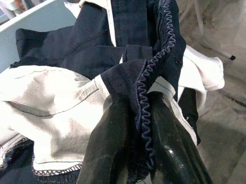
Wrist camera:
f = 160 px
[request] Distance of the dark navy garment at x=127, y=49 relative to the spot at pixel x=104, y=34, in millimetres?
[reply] 36 mm
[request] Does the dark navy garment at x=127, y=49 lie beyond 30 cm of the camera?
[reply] No
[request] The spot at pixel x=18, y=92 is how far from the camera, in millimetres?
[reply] 114 mm
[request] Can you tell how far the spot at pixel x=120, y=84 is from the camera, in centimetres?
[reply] 9.5 cm
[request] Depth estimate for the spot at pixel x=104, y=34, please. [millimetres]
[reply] 174 mm
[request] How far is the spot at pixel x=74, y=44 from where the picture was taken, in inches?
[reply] 7.7 in
